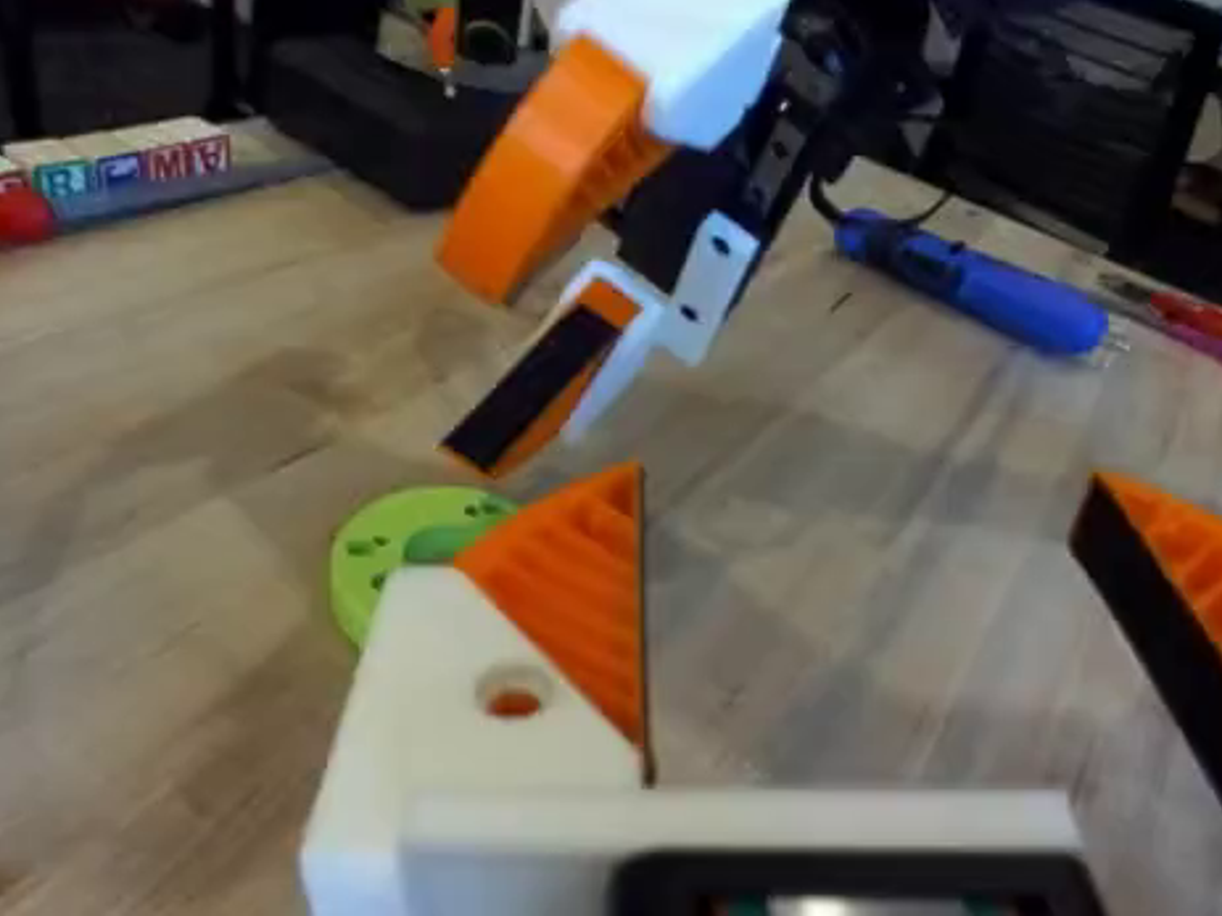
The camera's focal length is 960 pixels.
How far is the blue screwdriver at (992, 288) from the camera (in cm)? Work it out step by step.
Physical size ≈ 20.8 cm
Edges: (842, 214), (1102, 342)
Apparent size = √((1102 − 842)² + (342 − 214)²) = 290 px
Depth = focal length × physical size ÷ apparent size = 960 × 20.8 ÷ 290 = 68.9 cm
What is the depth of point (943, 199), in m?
0.91
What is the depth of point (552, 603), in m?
0.12
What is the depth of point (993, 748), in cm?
37.6
